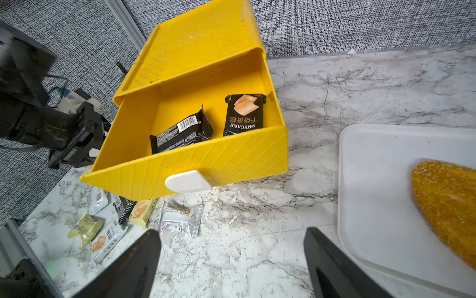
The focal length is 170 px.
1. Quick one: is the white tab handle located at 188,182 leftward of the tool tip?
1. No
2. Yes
2
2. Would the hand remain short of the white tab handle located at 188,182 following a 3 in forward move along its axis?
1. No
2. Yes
1
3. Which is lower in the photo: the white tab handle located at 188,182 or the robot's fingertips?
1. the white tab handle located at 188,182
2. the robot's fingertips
2
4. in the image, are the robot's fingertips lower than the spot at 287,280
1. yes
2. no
2
